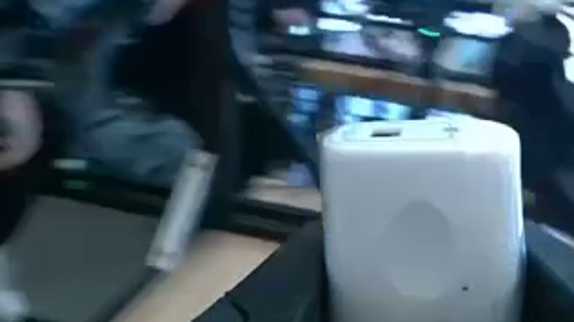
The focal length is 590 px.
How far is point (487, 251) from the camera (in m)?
0.086
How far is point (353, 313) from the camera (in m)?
0.087
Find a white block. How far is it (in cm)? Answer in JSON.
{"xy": [422, 257], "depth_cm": 8.6}
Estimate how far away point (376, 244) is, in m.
0.086
